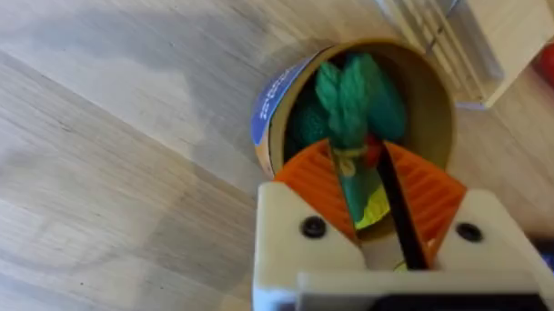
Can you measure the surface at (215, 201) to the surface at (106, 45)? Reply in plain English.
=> The distance separating the surface at (215, 201) and the surface at (106, 45) is roughly 149 mm.
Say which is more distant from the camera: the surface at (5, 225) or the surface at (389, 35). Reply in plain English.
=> In this photo, of the surface at (5, 225) and the surface at (389, 35), the more distant one is the surface at (389, 35).
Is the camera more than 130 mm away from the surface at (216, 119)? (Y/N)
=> Y
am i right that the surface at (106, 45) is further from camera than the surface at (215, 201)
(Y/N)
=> N
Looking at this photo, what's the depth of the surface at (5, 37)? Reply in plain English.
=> Measured from the camera, the surface at (5, 37) is 228 mm away.
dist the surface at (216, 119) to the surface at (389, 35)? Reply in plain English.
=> The surface at (216, 119) and the surface at (389, 35) sit about 192 mm from each other.
